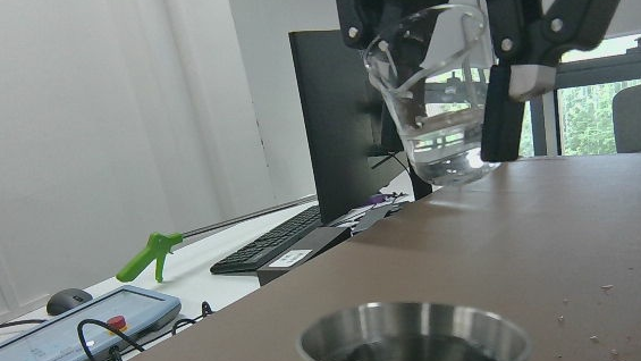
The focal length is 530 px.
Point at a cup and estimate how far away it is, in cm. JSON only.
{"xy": [427, 63], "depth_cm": 19.4}
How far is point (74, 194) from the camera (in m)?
2.383
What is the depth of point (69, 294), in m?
1.114
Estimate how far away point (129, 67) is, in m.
2.546
